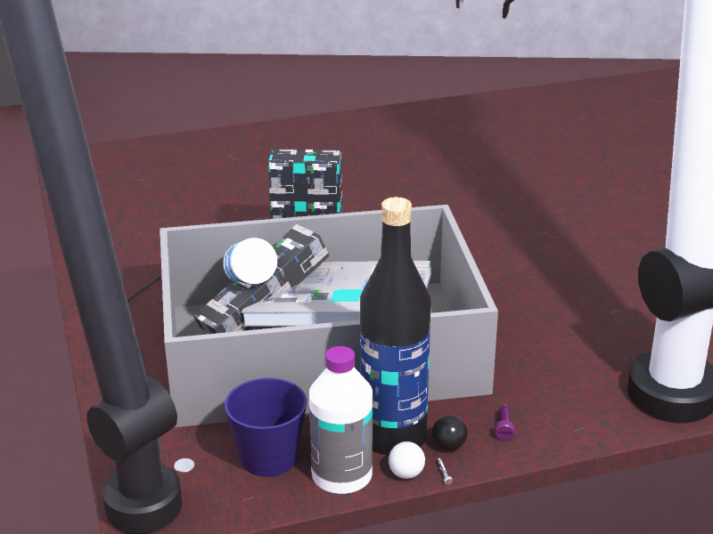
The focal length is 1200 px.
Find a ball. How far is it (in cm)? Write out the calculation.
Location: (406, 460)
Endpoints: (394, 447), (419, 472)
Size in pixels = √((419 − 394)² + (472 − 447)²) = 35 px
Physical size ≈ 3.8 cm
Distance from the camera = focal length × physical size ÷ size in pixels = 1200 × 3.8 ÷ 35 = 130.3 cm
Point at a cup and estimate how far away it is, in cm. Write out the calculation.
Location: (266, 411)
Endpoints: (265, 378), (265, 476)
Size in pixels = 476 − 378 = 98 px
Physical size ≈ 10.8 cm
Distance from the camera = focal length × physical size ÷ size in pixels = 1200 × 10.8 ÷ 98 = 132.2 cm
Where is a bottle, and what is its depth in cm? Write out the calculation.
Location: (396, 335)
Endpoints: (360, 326), (430, 326)
Size in pixels = 430 − 360 = 70 px
Physical size ≈ 7.4 cm
Distance from the camera = focal length × physical size ÷ size in pixels = 1200 × 7.4 ÷ 70 = 126.9 cm
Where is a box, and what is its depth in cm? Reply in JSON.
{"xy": [288, 274], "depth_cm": 148.1}
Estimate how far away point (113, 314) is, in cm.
114.4
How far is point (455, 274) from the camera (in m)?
1.548
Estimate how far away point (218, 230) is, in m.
1.555
